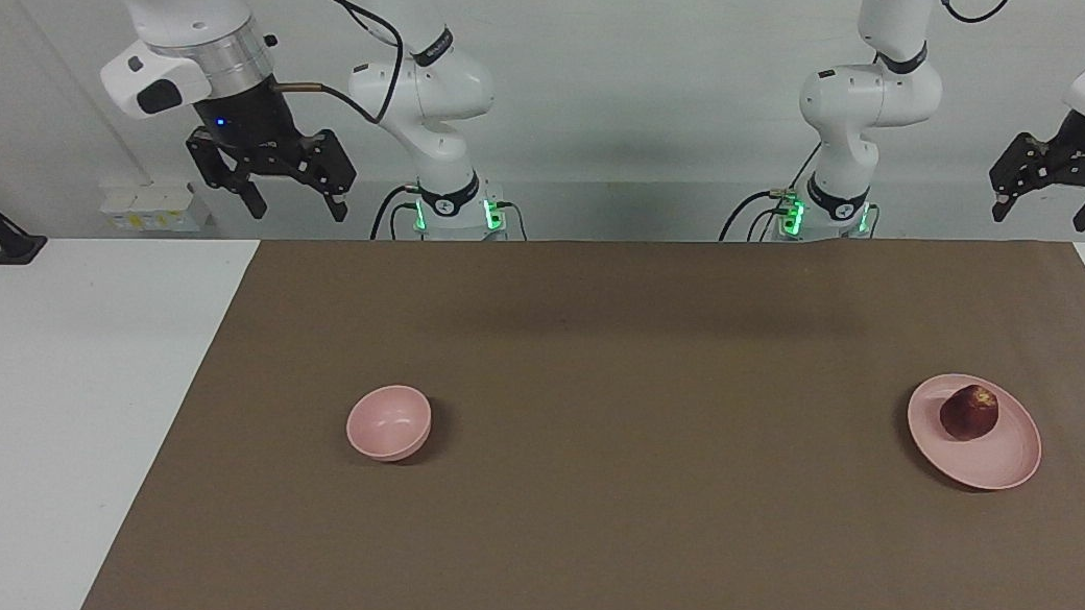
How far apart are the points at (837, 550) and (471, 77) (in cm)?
96.7
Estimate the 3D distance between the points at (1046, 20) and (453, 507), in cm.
175.2
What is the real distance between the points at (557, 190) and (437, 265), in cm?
82.6
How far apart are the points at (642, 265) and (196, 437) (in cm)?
77.9
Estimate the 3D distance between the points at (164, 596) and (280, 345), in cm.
41.4
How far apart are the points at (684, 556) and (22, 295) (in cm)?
124.3
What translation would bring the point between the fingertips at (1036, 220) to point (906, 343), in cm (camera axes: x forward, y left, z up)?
36.3, -0.7, -13.3
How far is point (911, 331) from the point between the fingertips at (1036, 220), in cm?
39.5
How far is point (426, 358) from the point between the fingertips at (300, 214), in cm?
39.7
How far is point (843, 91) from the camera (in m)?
1.108
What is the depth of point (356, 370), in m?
1.053
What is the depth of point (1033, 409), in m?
1.021
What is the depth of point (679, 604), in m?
0.842
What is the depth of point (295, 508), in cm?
91.3
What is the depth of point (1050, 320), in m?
1.136
